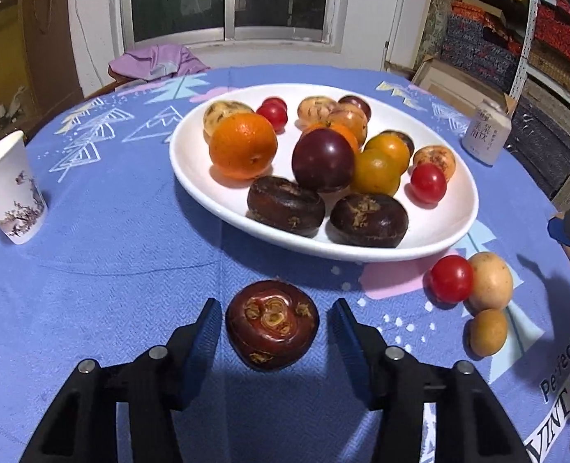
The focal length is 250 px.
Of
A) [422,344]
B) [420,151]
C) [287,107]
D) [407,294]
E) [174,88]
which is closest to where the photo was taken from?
[422,344]

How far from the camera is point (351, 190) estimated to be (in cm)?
15.9

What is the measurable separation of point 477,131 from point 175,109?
0.425 metres

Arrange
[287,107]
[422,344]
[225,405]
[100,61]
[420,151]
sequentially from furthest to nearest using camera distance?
[100,61] > [287,107] > [420,151] > [422,344] > [225,405]

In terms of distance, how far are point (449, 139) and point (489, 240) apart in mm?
221

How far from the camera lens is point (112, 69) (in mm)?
667

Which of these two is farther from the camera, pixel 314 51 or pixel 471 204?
pixel 314 51

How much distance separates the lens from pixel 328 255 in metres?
0.111

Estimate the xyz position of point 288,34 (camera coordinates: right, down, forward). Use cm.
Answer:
(3.2, -107.7, 107.3)

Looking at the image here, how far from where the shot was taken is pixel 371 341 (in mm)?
83

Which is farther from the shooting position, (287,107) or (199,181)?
(287,107)

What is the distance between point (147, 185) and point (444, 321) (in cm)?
23.8

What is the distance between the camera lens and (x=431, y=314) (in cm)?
12.8

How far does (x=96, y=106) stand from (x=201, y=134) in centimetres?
33.5

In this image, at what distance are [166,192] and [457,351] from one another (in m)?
0.229

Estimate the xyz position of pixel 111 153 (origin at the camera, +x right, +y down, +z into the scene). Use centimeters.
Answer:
(-18.8, -8.8, 21.9)

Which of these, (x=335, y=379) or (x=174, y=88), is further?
(x=174, y=88)

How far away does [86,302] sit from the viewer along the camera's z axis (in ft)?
0.369

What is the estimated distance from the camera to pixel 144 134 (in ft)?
0.801

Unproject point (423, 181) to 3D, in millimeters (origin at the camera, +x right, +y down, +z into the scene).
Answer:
(104, -38, 167)

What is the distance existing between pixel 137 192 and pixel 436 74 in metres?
1.557

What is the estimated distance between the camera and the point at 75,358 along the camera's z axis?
0.292 ft

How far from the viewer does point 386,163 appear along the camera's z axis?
0.152m
